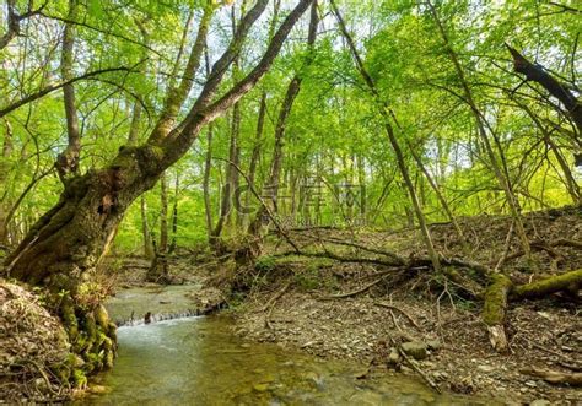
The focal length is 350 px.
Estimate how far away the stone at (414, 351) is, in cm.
438.1
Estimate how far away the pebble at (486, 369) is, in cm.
389.9
